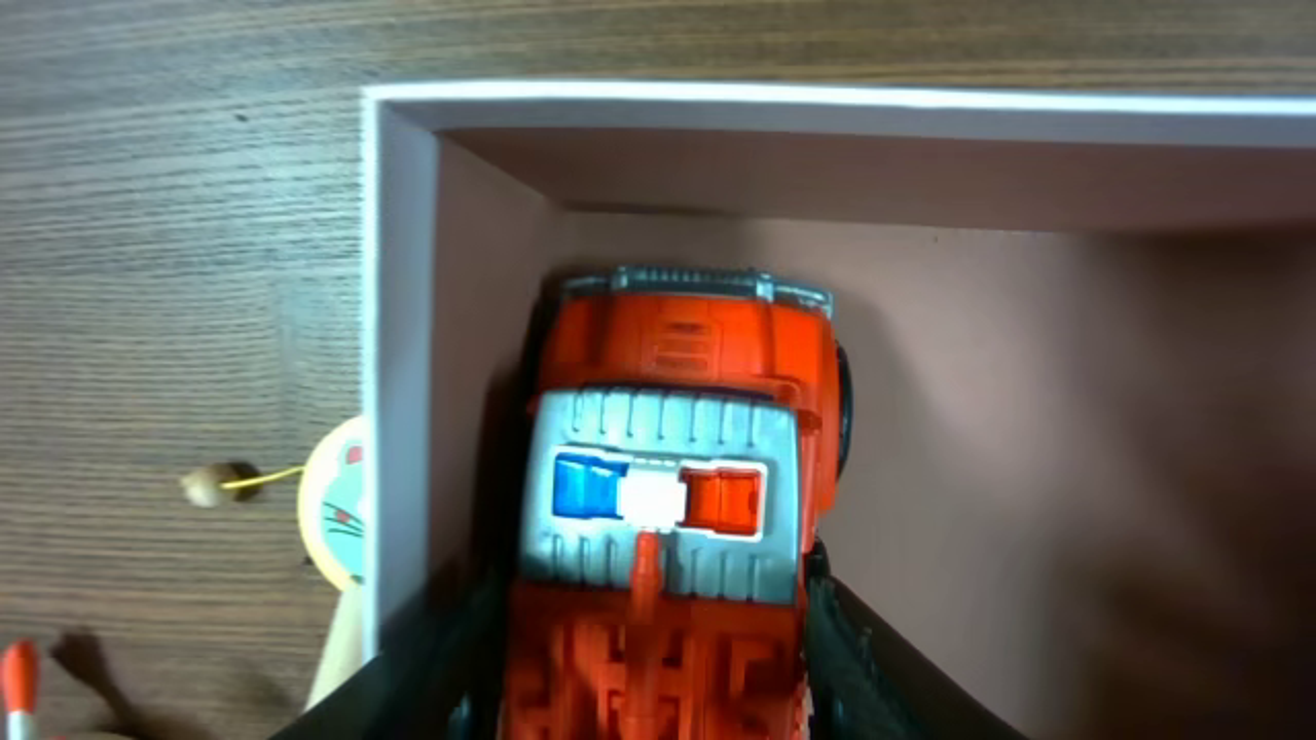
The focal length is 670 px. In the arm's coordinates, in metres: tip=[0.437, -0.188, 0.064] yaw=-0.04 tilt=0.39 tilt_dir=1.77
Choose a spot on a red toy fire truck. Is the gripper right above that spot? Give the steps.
Red toy fire truck: pixel (669, 494)
Where the gripper would land: (652, 607)
Error right in the picture ≈ 0.002 m
Error up in the picture ≈ 0.018 m
Picture right, in the arm's axes = (cos(yaw), sin(yaw)) = (cos(-0.04), sin(-0.04)) = (0.999, -0.040)
Picture up, in the arm's axes = (-sin(yaw), cos(yaw)) = (0.040, 0.999)
Move = error right × picture right + error up × picture up = 0.002 × (0.999, -0.040) + 0.018 × (0.040, 0.999) = (0.003, 0.018) m
Goal = tip + move = (0.437, -0.188) + (0.003, 0.018) = (0.440, -0.170) m
Length of the move = √(0.003² + 0.018²) = 0.018 m
Lined up (within 0.02 m)? 0.018 < 0.02, so yes
